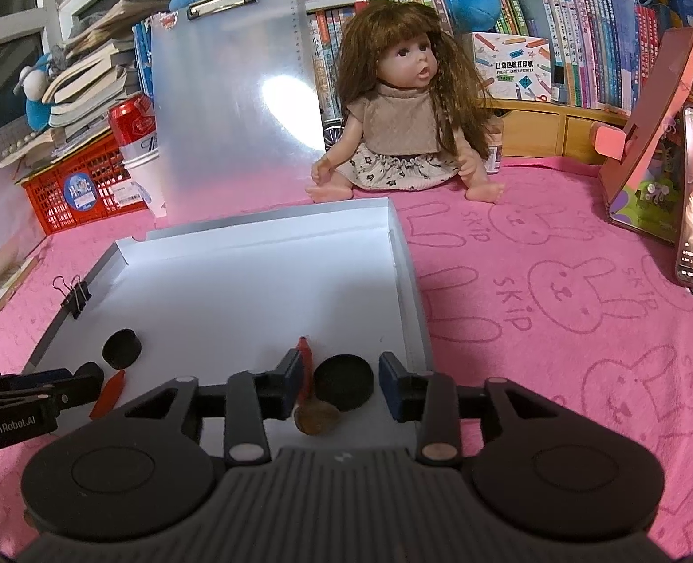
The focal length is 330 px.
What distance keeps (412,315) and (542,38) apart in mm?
436

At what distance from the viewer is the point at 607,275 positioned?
21.7 cm

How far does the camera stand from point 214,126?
0.369 meters

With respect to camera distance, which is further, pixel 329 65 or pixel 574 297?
pixel 329 65

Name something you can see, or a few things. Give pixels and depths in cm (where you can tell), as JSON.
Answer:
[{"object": "brown nut", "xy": [317, 419], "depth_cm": 15.0}, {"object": "pink cardboard house", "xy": [646, 142]}, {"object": "short red crayon", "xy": [109, 395], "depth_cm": 17.6}, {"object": "doll", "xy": [406, 106], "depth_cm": 32.1}, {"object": "black binder clip", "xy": [76, 293], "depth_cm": 23.5}, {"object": "black cap", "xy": [122, 348], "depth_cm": 20.5}]

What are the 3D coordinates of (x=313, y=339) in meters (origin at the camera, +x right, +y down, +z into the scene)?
(-0.021, 0.037, 0.207)

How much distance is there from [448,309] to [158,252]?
28.6 centimetres

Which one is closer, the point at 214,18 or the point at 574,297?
the point at 574,297

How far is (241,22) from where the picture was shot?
12.65 inches

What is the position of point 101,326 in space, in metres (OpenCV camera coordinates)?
(-0.224, 0.042, 0.240)

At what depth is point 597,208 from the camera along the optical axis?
295mm

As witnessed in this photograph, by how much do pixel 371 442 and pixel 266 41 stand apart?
0.446 meters

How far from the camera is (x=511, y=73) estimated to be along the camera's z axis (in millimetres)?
341

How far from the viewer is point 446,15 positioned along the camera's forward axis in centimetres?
34.0

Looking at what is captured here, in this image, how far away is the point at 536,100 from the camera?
1.184 ft

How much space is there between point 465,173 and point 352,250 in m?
0.161

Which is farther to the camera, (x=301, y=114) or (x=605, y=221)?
(x=301, y=114)

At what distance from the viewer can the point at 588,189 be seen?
13.04 inches
